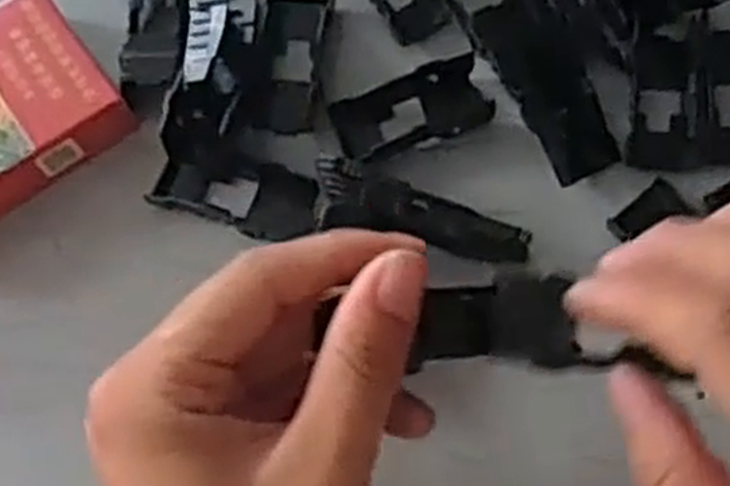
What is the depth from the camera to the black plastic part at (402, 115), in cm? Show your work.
Opposite edges: (339, 146), (481, 90)
Real size across the line of sight ≈ 5.2 cm
Apparent size = √((481 − 339)² + (146 − 90)²) = 153 px
Focal length ≈ 1040 px
Depth = focal length × real size / apparent size = 1040 × 5.2 / 153 = 35.3 cm
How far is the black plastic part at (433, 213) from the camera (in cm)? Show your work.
Opposite edges: (319, 191), (532, 237)
Real size across the line of sight ≈ 7.0 cm
Apparent size = √((532 − 319)² + (237 − 191)²) = 218 px
Depth = focal length × real size / apparent size = 1040 × 7.0 / 218 = 33.4 cm
